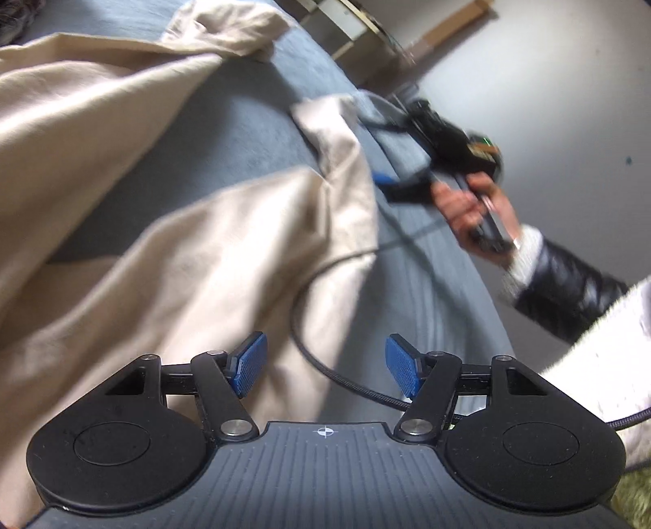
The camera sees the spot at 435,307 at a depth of 0.419 m.
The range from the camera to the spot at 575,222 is 1.296 m.
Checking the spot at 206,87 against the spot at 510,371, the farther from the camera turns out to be the spot at 206,87.
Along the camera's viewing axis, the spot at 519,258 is 0.324 m out.
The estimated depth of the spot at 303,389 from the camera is 0.181 m.
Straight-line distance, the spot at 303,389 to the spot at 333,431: 0.125 m.
